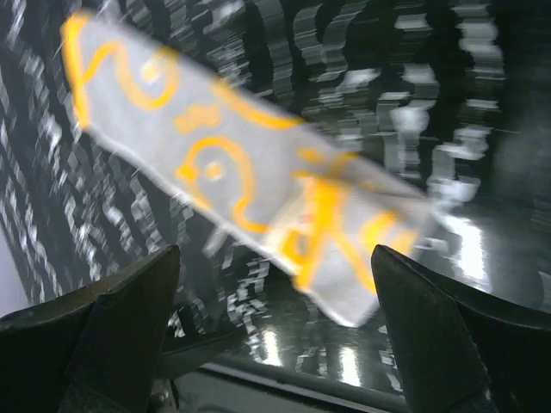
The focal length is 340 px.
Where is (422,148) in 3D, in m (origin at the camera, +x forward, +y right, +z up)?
(0.245, 0.104, 0.045)

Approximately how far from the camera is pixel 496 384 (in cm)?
6.6

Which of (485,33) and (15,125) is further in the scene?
(15,125)

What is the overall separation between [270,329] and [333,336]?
0.072 metres

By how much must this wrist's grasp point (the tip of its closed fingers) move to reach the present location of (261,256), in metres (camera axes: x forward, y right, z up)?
(0.194, -0.016, -0.028)

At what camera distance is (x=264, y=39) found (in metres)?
0.275

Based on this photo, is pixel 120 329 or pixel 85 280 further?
pixel 85 280

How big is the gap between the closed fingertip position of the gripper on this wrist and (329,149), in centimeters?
15.1

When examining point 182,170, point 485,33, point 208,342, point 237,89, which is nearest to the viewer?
point 485,33

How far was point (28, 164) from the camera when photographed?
1.621 feet

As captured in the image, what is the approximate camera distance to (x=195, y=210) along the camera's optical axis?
1.199 feet

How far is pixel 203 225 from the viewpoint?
1.201 feet

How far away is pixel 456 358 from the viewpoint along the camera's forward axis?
8.0 centimetres

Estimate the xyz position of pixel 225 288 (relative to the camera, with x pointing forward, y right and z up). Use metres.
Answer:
(0.379, -0.060, -0.088)

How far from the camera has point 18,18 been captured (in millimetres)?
408

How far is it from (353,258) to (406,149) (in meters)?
0.094

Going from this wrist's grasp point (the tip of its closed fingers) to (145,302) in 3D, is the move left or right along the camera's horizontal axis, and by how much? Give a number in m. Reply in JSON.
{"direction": "left", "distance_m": 0.043}

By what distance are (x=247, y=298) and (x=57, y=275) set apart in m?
0.379

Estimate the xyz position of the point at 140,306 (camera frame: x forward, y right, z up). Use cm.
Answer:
(10.7, -4.4, -3.1)

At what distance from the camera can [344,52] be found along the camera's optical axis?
0.819 feet

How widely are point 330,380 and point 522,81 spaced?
315 millimetres

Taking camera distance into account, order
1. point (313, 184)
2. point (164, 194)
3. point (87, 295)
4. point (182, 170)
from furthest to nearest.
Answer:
point (164, 194)
point (182, 170)
point (313, 184)
point (87, 295)

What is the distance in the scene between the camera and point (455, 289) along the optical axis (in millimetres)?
93

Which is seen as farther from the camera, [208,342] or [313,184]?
[313,184]

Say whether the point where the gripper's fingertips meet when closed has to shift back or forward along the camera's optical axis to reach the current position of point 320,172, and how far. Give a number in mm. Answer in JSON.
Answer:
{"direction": "forward", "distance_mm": 133}

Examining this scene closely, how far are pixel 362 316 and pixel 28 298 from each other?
0.647 meters

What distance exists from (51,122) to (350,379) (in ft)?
1.575
